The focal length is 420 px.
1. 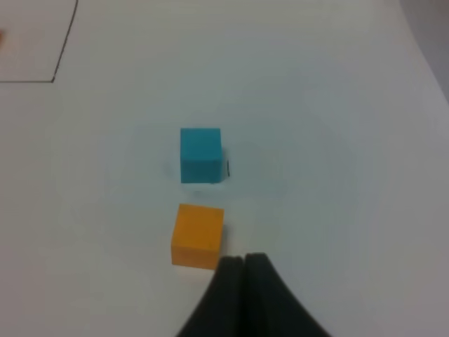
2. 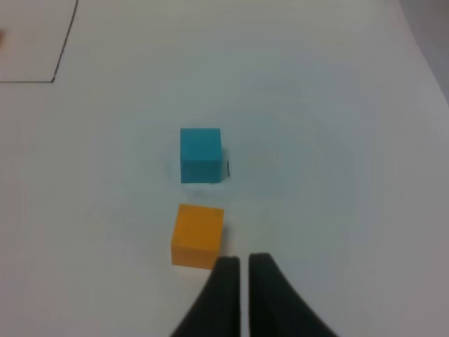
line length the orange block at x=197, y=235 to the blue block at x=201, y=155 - 9 cm.
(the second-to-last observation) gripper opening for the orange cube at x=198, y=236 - 4 cm.
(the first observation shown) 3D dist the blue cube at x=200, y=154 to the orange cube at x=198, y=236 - 9 cm.
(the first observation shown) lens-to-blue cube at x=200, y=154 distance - 41 cm.
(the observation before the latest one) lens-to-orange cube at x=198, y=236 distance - 35 cm.
